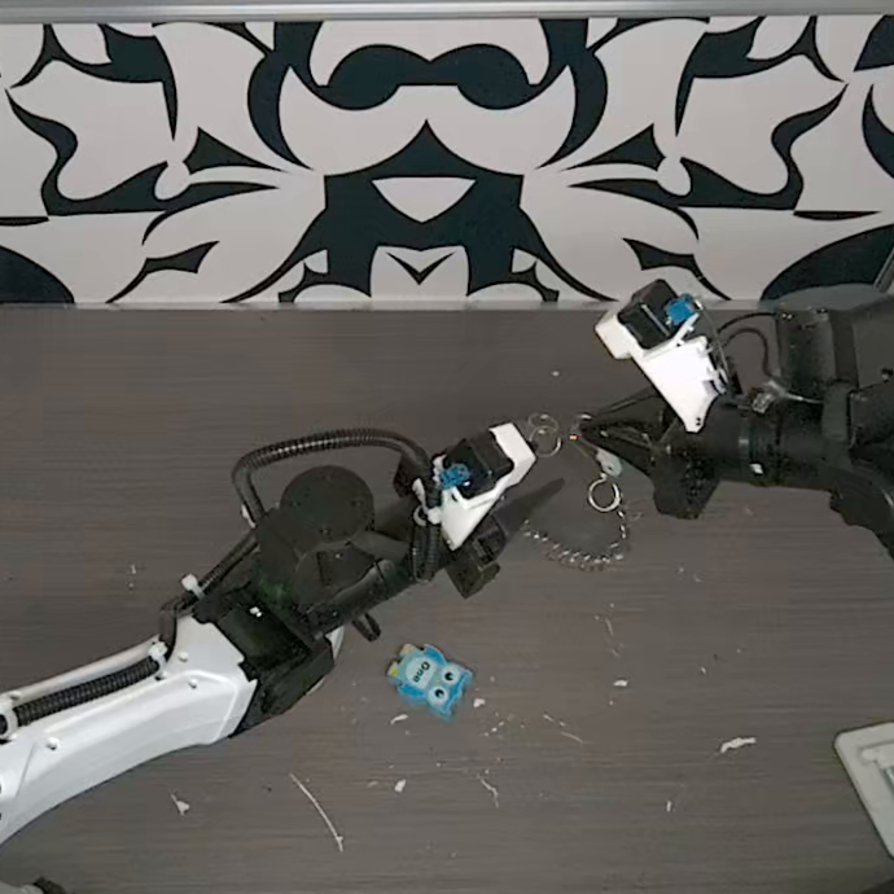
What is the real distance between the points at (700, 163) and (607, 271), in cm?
17.6
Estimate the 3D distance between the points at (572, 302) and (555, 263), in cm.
7.0
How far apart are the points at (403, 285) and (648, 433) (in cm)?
63.8
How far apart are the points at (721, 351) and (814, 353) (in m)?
0.067
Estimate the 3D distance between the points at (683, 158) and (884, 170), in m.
0.234
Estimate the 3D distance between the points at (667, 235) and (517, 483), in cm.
68.0
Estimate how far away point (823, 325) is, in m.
0.548
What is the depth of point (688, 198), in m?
1.151
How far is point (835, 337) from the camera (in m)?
0.544
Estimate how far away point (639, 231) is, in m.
1.189
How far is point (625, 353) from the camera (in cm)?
62.2
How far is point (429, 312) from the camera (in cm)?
125.8
